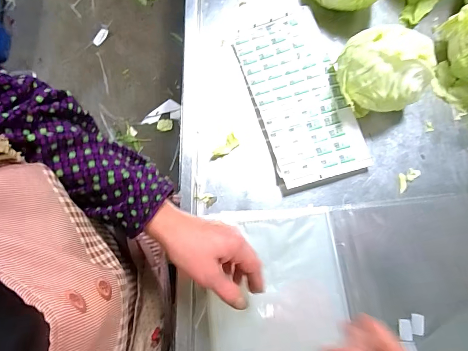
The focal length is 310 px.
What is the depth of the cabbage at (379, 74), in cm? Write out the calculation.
Edges: (334, 65), (436, 65)
True span ≈ 14.2 cm
Span in the image = 436 - 334 = 102 px
Depth = focal length × true span / span in the image = 310 × 14.2 / 102 = 43.2 cm
